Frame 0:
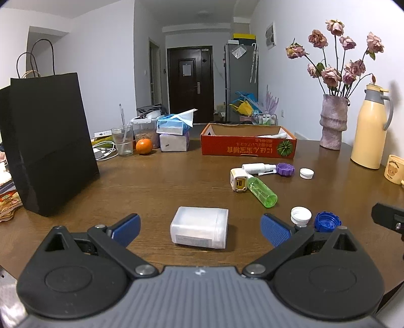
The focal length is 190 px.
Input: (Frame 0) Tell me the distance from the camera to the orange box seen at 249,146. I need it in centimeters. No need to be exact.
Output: 61 cm
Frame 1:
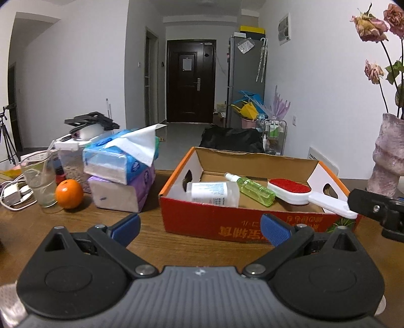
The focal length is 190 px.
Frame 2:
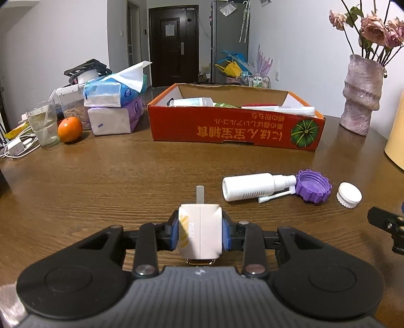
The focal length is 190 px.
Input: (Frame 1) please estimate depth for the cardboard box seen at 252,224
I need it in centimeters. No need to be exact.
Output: 25 cm
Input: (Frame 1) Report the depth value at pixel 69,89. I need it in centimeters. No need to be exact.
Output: 219 cm
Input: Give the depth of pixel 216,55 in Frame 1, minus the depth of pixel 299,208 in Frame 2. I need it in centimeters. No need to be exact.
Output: 365 cm
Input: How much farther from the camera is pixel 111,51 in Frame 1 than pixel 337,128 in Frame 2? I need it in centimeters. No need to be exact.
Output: 155 cm
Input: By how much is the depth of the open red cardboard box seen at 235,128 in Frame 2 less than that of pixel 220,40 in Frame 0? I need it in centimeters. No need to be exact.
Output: 371 cm
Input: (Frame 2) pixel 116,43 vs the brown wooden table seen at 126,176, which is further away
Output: Pixel 116,43
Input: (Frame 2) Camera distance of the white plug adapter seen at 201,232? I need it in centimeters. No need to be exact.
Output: 13 cm
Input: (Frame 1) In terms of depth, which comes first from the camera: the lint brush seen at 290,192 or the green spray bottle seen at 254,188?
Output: The lint brush
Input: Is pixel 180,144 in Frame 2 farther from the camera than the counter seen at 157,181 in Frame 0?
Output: No
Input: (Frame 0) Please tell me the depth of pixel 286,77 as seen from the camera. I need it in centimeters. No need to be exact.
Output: 174 cm
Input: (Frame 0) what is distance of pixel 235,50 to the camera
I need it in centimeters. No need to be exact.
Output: 271 cm
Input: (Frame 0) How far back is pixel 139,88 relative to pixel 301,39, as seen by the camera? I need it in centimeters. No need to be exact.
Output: 160 cm
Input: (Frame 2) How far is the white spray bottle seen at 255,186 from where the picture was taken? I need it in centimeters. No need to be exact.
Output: 21 cm
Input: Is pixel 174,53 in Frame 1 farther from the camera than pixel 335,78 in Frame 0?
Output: Yes
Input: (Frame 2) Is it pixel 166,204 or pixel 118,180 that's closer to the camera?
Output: Pixel 166,204
